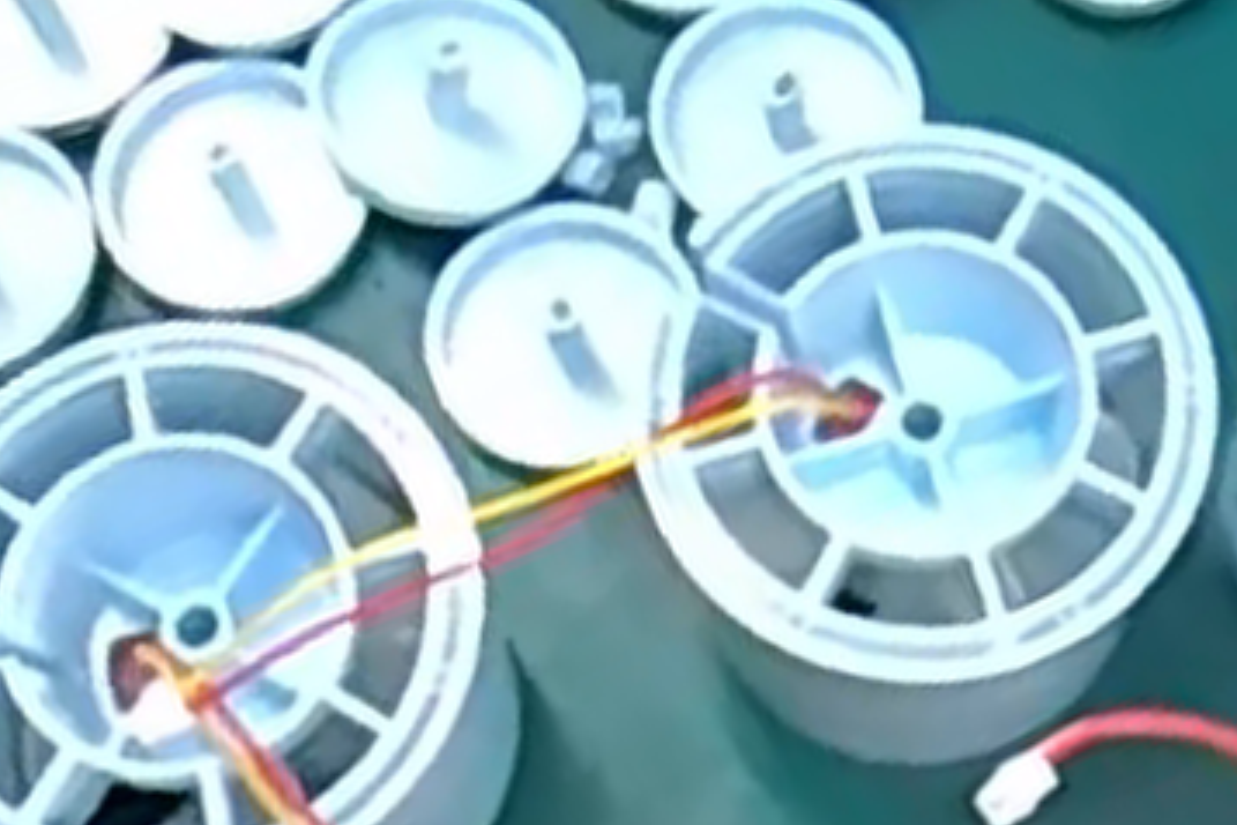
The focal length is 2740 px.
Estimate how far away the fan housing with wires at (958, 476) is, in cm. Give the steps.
Edges: (927, 125), (927, 772)
Actual size ≈ 6.7 cm
Apparent size = 772 − 125 = 647 px
Distance from the camera = focal length × actual size ÷ apparent size = 2740 × 6.7 ÷ 647 = 28.4 cm
